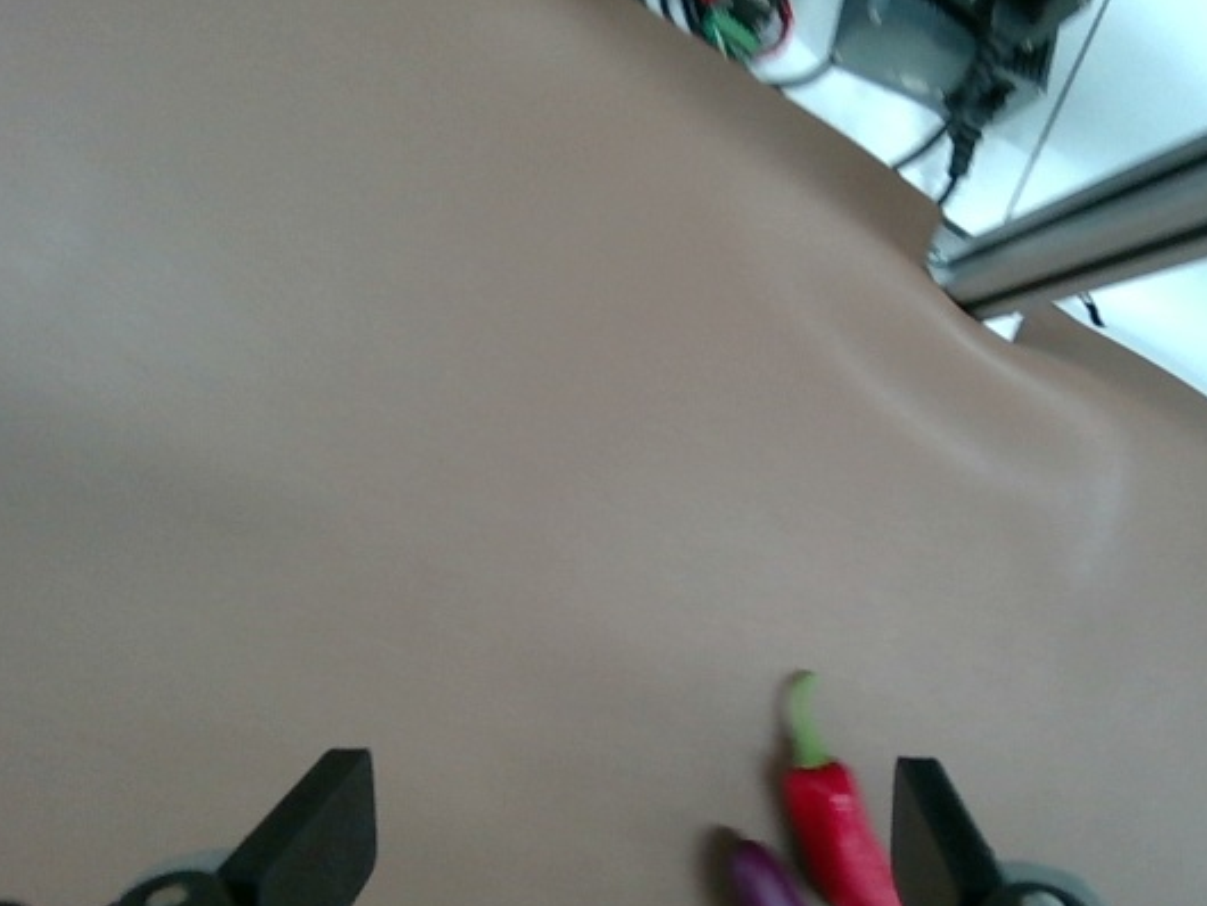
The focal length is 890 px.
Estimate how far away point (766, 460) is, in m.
0.502
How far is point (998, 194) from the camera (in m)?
0.552
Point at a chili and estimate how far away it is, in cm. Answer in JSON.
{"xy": [848, 861], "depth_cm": 47.7}
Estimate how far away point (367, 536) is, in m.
0.439
